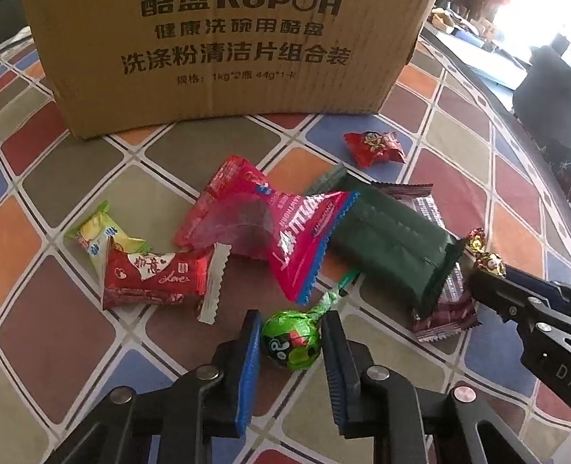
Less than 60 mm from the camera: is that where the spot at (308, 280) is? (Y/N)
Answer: N
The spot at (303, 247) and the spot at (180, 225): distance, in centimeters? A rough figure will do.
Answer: The distance separating the spot at (303, 247) and the spot at (180, 225) is roughly 7 cm.
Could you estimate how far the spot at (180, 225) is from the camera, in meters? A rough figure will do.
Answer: Relative to the camera, the spot at (180, 225) sits at a depth of 0.14 m.
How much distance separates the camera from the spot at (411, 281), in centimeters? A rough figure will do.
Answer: Along the camera's viewing axis, the spot at (411, 281) is 12 cm out.
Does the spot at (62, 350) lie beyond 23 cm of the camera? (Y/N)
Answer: N
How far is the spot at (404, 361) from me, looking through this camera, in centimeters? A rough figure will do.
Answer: The camera sees the spot at (404, 361) at a depth of 13 cm.
